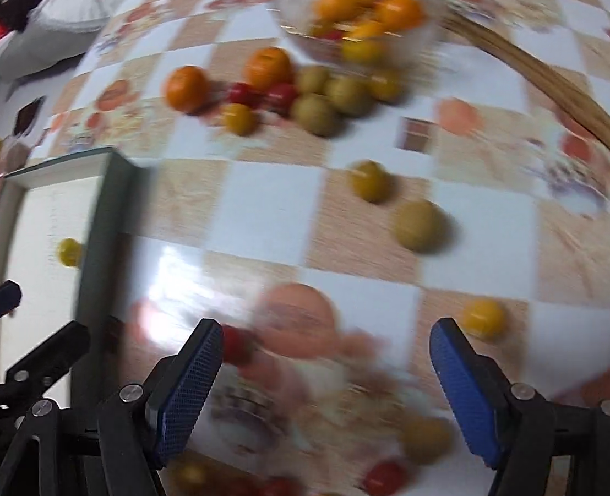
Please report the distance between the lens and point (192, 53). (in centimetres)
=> about 27.6 centimetres
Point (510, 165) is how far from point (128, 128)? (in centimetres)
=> about 30.9 centimetres
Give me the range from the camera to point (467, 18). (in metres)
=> about 0.216 metres
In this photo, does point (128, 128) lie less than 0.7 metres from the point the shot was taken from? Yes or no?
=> yes
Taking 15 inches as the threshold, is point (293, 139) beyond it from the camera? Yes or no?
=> no
